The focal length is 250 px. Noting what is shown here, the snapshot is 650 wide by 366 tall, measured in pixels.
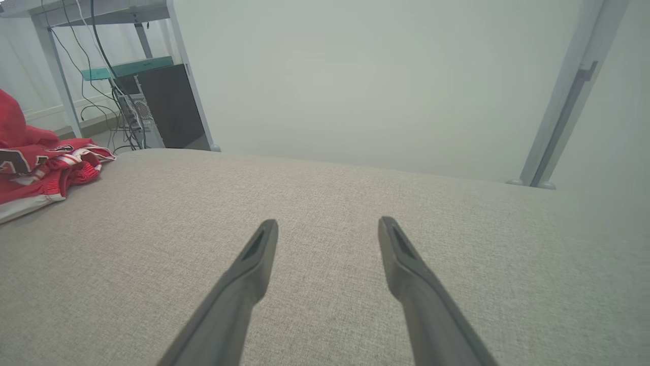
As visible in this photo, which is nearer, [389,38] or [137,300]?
[137,300]

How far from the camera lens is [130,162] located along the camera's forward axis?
48.4 centimetres

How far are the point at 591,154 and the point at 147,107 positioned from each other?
6.016ft

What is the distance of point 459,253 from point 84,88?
96.78 inches

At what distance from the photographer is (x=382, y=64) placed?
59.0 centimetres

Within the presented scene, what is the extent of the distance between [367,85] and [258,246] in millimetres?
637

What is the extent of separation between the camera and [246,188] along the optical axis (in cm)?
35.5

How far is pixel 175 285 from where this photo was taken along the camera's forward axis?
22.0 cm

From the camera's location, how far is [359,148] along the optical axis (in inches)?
28.64

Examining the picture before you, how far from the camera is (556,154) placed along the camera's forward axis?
561 millimetres

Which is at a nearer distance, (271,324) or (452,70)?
(271,324)

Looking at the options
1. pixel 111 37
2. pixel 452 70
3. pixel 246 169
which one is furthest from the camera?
pixel 111 37

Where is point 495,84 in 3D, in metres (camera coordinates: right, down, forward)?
(0.371, -0.261, 0.532)

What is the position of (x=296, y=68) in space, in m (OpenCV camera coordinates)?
(-0.075, -0.364, 0.667)

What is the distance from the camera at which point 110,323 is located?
197 mm

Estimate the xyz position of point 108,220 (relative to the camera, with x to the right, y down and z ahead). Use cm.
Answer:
(-27.2, 2.0, 30.8)

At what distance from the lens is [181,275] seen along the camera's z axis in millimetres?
228

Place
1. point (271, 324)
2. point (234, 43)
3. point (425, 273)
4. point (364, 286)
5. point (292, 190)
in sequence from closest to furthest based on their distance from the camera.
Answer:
point (425, 273) < point (271, 324) < point (364, 286) < point (292, 190) < point (234, 43)

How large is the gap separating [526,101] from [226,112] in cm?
82.8

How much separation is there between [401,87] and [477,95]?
170 millimetres

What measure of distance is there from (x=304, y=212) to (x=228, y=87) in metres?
0.666

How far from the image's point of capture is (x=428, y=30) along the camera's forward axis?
52.3cm
